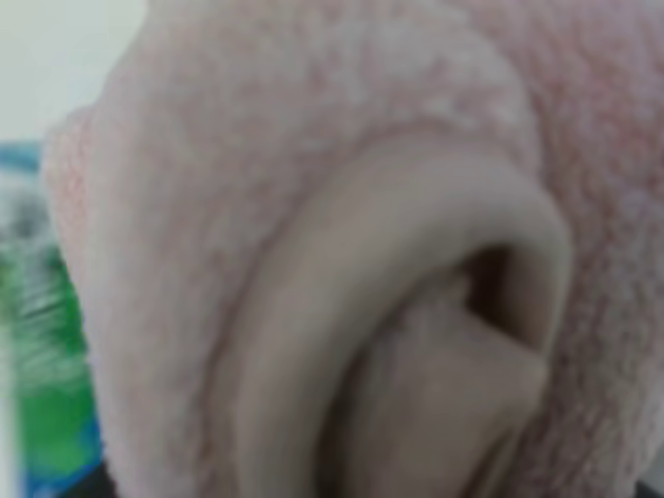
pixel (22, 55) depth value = 0.245 m.
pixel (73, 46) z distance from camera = 0.229 m.
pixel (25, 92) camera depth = 0.250 m.
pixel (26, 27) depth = 0.239 m.
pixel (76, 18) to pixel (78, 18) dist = 0.001 m.
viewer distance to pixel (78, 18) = 0.224 m.
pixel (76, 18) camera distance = 0.224 m.
